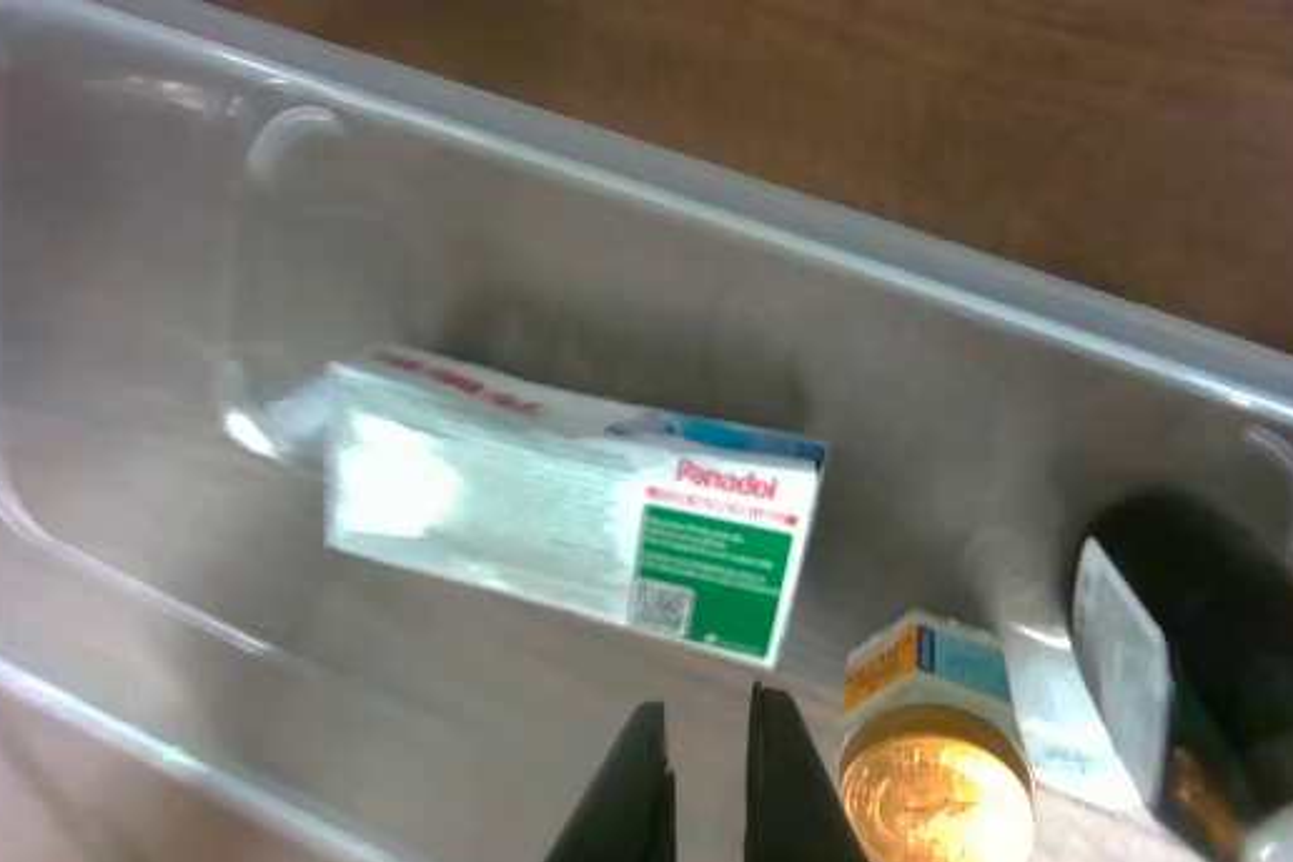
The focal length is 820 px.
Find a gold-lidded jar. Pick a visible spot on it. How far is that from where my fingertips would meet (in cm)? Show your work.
Where the fingertips would meet: at (675, 746), depth ≈ 9.5 cm
Gold-lidded jar: at (938, 785), depth ≈ 16.9 cm
Forward = object depth - fingertip depth = 16.9 - 9.5 = 7.4 cm
Right of the fingertips ≈ 5.5 cm
Down from the fingertips ≈ 3.6 cm
Total distance = sqrt(forward^2 + right^2 + down^2) = sqrt(7.4^2 + 5.5^2 + 3.6^2) = 9.9 cm
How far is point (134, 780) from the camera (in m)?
0.32
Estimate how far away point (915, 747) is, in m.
0.17
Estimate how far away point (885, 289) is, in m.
0.20
